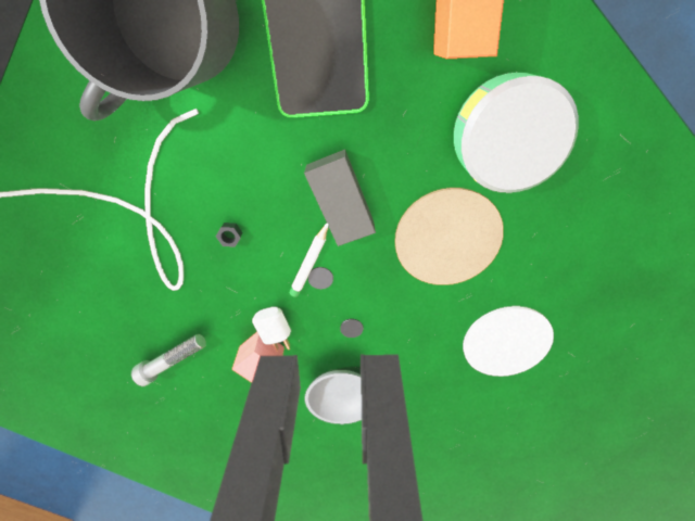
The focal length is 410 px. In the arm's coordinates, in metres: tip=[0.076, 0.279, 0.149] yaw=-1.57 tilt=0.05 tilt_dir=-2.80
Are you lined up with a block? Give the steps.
Block: at (340, 198)
Going straight down, the gripper lands at: (338, 181)
Gap right in the image ≈ 0.001 m
Gap up in the image ≈ -0.014 m
Image right, in the arm's axes = (cos(yaw), sin(yaw)) = (cos(-1.57), sin(-1.57)) = (0.001, -1.000)
Image up, in the arm's axes = (-sin(yaw), cos(yaw)) = (1.000, 0.001)
Move = gap right × image right + gap up × image up = 0.001 × (0.001, -1.000) + (-0.014) × (1.000, 0.001) = (-0.014, -0.001) m
Goal = tip + move = (0.076, 0.279) + (-0.014, -0.001) = (0.062, 0.278) m
Length of the move = √((-0.014)² + (-0.001)²) = 0.014 m
Lined up (within 0.02 m)? 0.014 < 0.02, so yes
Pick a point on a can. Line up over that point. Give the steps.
Can: at (516, 131)
Going straight down, the gripper lands at: (338, 181)
Gap right in the image ≈ 0.131 m
Gap up in the image ≈ 0.039 m
Image right, in the arm's axes = (cos(yaw), sin(yaw)) = (cos(-1.57), sin(-1.57)) = (0.001, -1.000)
Image up, in the arm's axes = (-sin(yaw), cos(yaw)) = (1.000, 0.001)
Move = gap right × image right + gap up × image up = 0.131 × (0.001, -1.000) + 0.039 × (1.000, 0.001) = (0.039, -0.131) m
Goal = tip + move = (0.076, 0.279) + (0.039, -0.131) = (0.115, 0.148) m
Length of the move = √(0.039² + (-0.131)²) = 0.137 m
Lined up before the move (within 0.02 m)? 0.137 ≥ 0.02, so no
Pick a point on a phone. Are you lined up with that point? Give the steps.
Phone: at (317, 55)
Going straight down, the gripper lands at: (338, 181)
Gap right in the image ≈ -0.013 m
Gap up in the image ≈ 0.090 m
Image right, in the arm's axes = (cos(yaw), sin(yaw)) = (cos(-1.57), sin(-1.57)) = (0.001, -1.000)
Image up, in the arm's axes = (-sin(yaw), cos(yaw)) = (1.000, 0.001)
Move = gap right × image right + gap up × image up = -0.013 × (0.001, -1.000) + 0.090 × (1.000, 0.001) = (0.090, 0.013) m
Goal = tip + move = (0.076, 0.279) + (0.090, 0.013) = (0.166, 0.292) m
Length of the move = √(0.090² + 0.013²) = 0.091 m
Lined up (within 0.02 m)? 0.091 ≥ 0.02, so no
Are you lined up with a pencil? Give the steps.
Pencil: at (308, 262)
Going straight down, the gripper lands at: (338, 181)
Gap right in the image ≈ -0.030 m
Gap up in the image ≈ -0.083 m
Image right, in the arm's axes = (cos(yaw), sin(yaw)) = (cos(-1.57), sin(-1.57)) = (0.001, -1.000)
Image up, in the arm's axes = (-sin(yaw), cos(yaw)) = (1.000, 0.001)
Move = gap right × image right + gap up × image up = -0.030 × (0.001, -1.000) + (-0.083) × (1.000, 0.001) = (-0.083, 0.030) m
Goal = tip + move = (0.076, 0.279) + (-0.083, 0.030) = (-0.007, 0.309) m
Length of the move = √((-0.083)² + 0.030²) = 0.088 m
Lined up (within 0.02 m)? 0.088 ≥ 0.02, so no
